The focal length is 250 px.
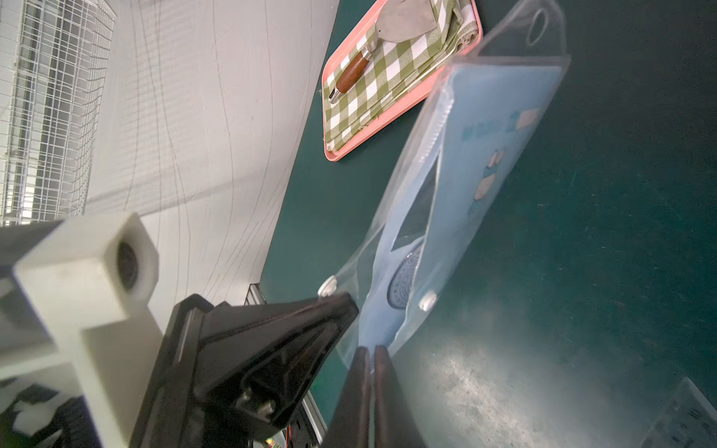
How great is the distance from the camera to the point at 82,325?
0.273 ft

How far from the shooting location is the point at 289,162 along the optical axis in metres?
0.611

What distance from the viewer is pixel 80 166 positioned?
400mm

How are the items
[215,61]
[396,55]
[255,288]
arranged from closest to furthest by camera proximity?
[396,55]
[215,61]
[255,288]

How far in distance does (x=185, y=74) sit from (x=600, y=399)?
0.660 metres

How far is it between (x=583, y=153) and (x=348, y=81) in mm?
354

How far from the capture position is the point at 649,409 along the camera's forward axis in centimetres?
16.9

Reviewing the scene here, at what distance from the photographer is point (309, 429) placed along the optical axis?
1.362 feet

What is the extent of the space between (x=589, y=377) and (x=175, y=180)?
2.105 ft

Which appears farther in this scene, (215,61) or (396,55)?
(215,61)

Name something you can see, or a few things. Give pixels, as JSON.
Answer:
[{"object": "protractor", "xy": [406, 284]}]

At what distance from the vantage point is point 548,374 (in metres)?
0.210

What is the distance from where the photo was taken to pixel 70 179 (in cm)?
39.8

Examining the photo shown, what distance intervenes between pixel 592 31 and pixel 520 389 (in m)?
0.304

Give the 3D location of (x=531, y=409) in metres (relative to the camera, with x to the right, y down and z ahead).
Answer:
(0.143, 0.151, 0.215)

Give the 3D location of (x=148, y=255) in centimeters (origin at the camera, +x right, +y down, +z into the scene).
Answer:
(-8.7, 1.3, 10.1)

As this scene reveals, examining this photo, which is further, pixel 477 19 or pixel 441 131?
pixel 477 19

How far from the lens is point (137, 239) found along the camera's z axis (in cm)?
9.7
